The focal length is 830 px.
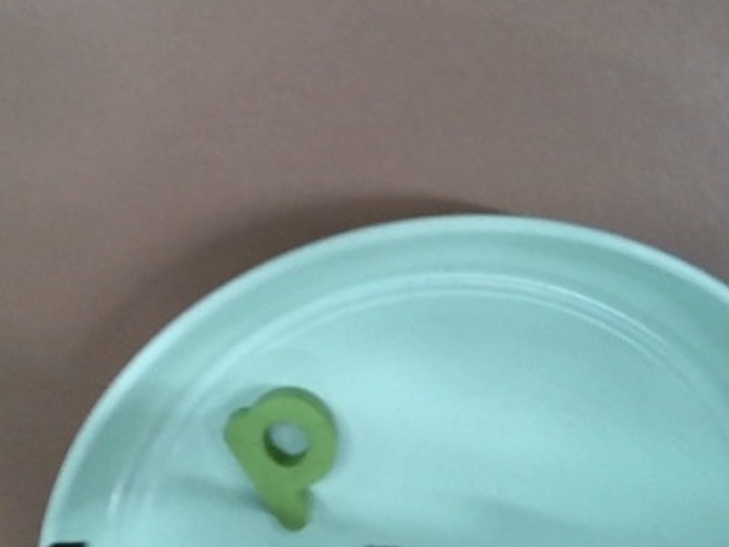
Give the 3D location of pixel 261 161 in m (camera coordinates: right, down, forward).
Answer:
(-0.024, -0.026, 0.192)

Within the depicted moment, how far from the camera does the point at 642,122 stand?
195 mm

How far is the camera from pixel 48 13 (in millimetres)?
181

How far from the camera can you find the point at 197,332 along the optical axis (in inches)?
7.02

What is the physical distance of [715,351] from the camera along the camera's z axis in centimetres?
19.2

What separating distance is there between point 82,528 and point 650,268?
0.465 ft

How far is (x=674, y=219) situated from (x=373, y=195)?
0.071 meters

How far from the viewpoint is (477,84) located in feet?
0.627

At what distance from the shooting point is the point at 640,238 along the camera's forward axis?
0.202 metres

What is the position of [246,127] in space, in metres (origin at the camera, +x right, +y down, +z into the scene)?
(-0.027, -0.034, 0.190)

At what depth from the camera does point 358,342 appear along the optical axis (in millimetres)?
197

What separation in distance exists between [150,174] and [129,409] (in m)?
0.055

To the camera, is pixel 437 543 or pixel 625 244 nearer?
pixel 625 244

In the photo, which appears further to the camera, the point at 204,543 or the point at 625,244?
the point at 204,543

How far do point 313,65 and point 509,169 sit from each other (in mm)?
51

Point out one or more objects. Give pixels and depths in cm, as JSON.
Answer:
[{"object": "green plate", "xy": [708, 417], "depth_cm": 20.2}]

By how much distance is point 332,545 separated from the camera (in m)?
0.210
